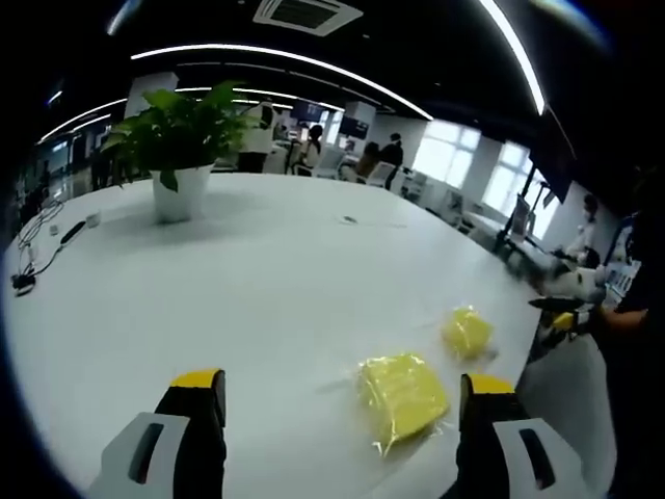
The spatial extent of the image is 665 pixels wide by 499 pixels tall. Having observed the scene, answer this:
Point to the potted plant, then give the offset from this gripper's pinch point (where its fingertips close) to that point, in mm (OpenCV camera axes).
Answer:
[177, 140], offset (-310, -293, 145)

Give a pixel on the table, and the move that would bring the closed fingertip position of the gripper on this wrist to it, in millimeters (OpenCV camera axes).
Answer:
[260,281], offset (-124, -33, 193)

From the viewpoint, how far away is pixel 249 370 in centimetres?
19.6

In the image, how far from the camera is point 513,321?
0.42 metres

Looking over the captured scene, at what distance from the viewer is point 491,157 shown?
3.29 meters

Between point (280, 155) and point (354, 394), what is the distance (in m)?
3.12

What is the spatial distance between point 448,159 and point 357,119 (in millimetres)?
2667

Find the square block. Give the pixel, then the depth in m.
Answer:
(402, 387), 0.183 m

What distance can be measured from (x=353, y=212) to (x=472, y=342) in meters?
0.57

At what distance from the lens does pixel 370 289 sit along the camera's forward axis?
37.7 cm

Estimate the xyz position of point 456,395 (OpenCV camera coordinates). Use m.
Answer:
(0.148, 0.165, 0.226)

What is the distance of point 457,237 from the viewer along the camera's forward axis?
89.8 cm

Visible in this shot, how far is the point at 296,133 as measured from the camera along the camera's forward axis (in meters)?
2.80

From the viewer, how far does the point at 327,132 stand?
17.181 feet

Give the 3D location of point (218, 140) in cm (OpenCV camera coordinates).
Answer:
(-26.9, -27.7, 35.7)

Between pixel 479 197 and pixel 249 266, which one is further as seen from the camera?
pixel 479 197

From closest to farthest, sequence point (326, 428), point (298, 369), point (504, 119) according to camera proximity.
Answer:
point (326, 428) < point (298, 369) < point (504, 119)

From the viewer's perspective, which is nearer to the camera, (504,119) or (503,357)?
(503,357)

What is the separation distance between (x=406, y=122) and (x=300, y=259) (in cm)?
603.2

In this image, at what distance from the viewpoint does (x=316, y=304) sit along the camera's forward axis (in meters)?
0.31
